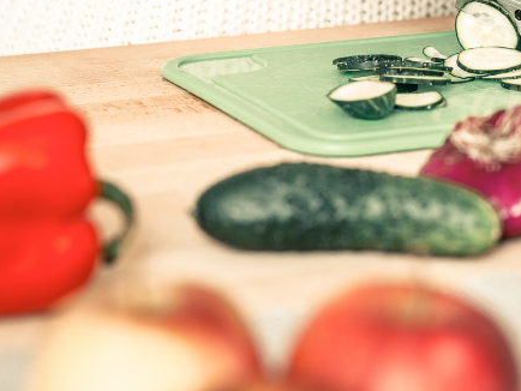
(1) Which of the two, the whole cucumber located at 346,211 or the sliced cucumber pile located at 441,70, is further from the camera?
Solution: The sliced cucumber pile
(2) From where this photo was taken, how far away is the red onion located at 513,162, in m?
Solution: 0.848 meters
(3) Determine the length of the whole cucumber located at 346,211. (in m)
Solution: 0.143 meters
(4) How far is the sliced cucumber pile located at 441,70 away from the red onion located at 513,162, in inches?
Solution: 8.8 inches
